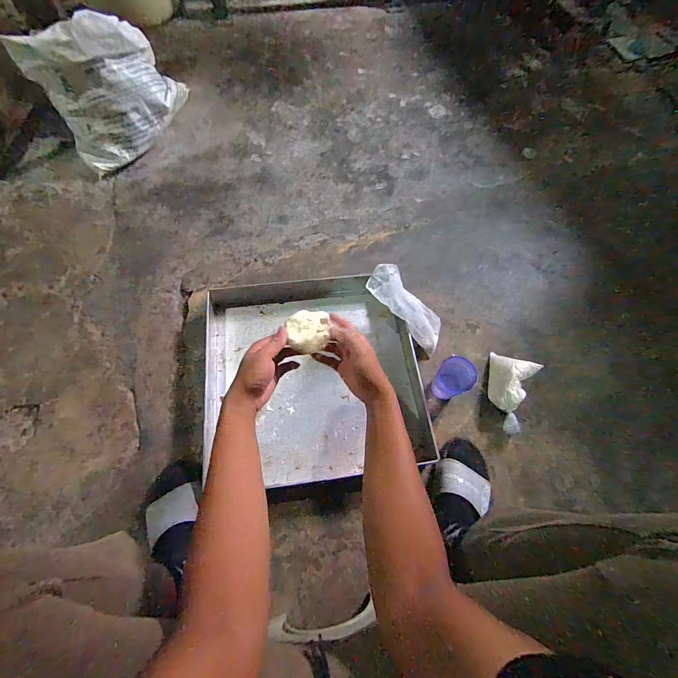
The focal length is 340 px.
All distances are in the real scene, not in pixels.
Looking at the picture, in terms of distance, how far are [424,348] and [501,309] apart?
9.33 inches

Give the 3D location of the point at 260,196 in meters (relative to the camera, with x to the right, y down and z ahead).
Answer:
(-0.230, -0.417, 1.006)

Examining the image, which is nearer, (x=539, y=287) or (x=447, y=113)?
(x=539, y=287)

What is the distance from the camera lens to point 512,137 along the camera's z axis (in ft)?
3.835

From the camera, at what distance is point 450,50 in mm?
1333

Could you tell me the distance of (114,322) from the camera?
0.827 meters

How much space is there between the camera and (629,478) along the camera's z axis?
2.381 ft

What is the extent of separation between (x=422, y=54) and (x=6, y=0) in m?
1.334

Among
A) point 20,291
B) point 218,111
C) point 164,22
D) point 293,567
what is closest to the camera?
point 293,567

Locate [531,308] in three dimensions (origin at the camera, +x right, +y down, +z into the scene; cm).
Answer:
(48.0, -7.6, 85.3)

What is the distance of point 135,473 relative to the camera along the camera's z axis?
0.695 meters

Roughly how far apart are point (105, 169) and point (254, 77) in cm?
64.8

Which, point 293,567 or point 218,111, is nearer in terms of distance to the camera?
point 293,567

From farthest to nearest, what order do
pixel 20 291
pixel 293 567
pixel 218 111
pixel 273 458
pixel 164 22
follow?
1. pixel 164 22
2. pixel 218 111
3. pixel 20 291
4. pixel 273 458
5. pixel 293 567

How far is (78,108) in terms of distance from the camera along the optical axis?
2.934 ft

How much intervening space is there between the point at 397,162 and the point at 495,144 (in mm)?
400

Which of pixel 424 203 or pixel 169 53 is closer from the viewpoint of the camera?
pixel 424 203

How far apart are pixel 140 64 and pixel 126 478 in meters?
1.040

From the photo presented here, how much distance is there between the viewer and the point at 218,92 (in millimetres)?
1186

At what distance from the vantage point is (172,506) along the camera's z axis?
0.601 meters

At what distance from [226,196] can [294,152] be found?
0.885 ft

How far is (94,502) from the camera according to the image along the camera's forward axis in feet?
2.188

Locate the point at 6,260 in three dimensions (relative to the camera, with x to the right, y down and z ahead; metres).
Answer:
(-0.848, -0.201, 0.874)
